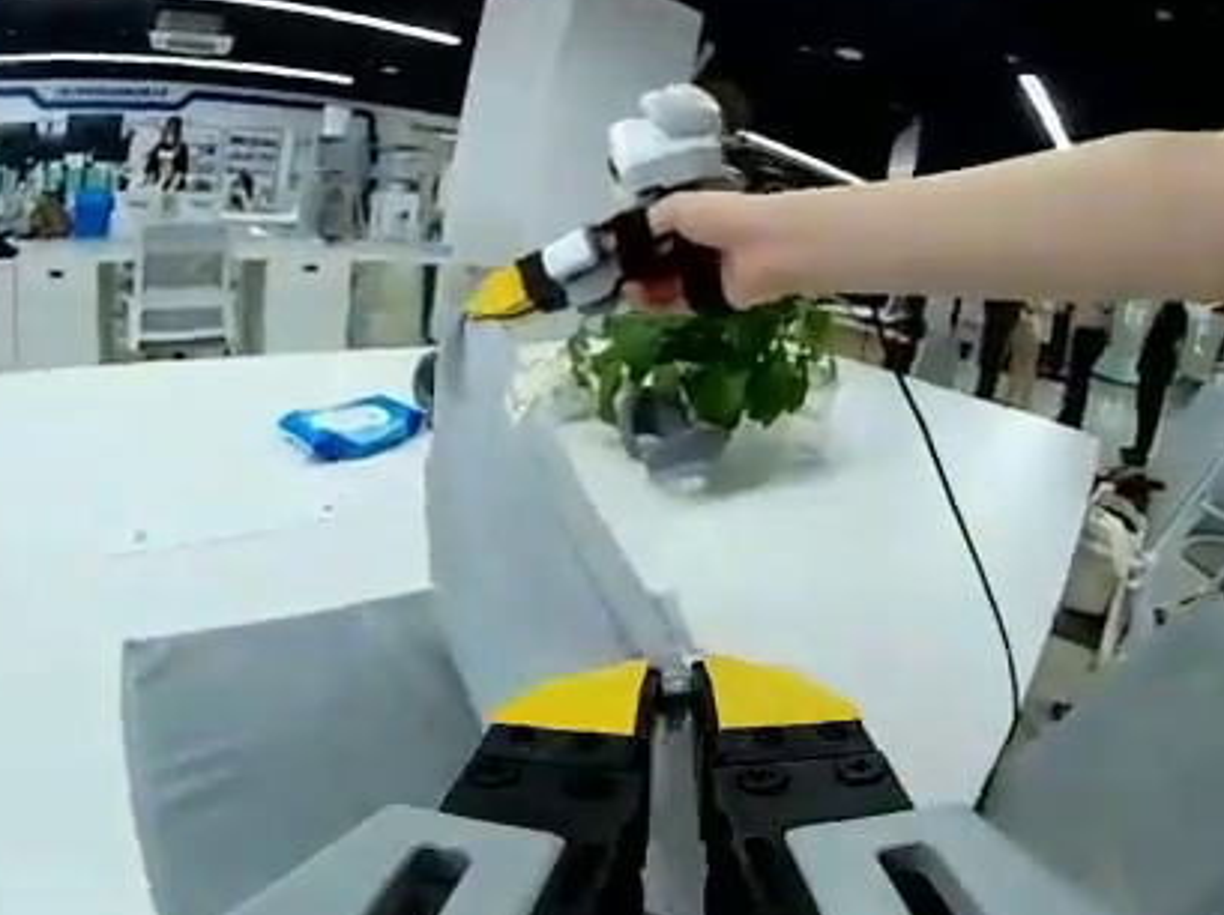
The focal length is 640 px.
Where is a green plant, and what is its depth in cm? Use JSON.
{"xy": [752, 363], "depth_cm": 84.5}
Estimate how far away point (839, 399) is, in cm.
142.2
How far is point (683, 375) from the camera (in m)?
0.844
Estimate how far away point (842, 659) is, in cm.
47.8
